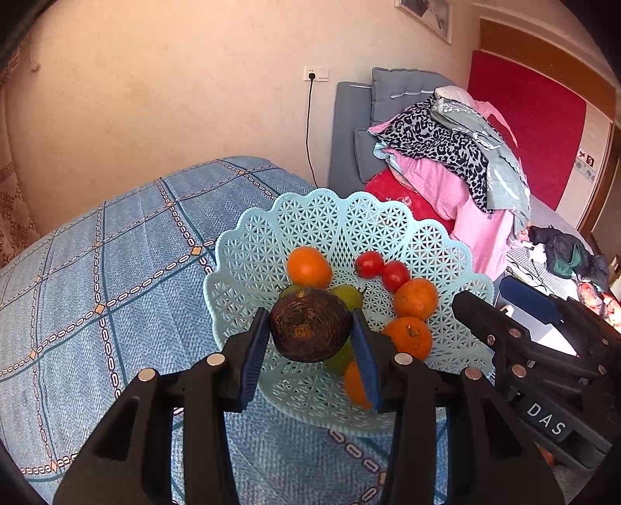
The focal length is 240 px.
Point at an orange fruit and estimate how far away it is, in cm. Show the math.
Position in the image: (309, 269)
Edge pixels: (286, 263), (331, 270)
Size in the image = sqrt((331 - 286)^2 + (270 - 263)^2) = 46 px
Actual size ≈ 3.7 cm
Distance = focal length * actual size / size in the image = 240 * 3.7 / 46 = 19.3 cm
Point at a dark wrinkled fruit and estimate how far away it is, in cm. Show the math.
Position in the image: (309, 321)
Edge pixels: (270, 325), (351, 325)
Size in the image = 351 - 270 = 81 px
Actual size ≈ 3.9 cm
Distance = focal length * actual size / size in the image = 240 * 3.9 / 81 = 11.6 cm
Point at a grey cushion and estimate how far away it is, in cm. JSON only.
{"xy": [369, 165], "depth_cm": 131.0}
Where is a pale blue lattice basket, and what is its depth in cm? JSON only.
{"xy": [248, 279], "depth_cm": 18.0}
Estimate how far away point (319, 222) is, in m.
0.24
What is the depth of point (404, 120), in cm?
116.4
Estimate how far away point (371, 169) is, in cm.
132.2
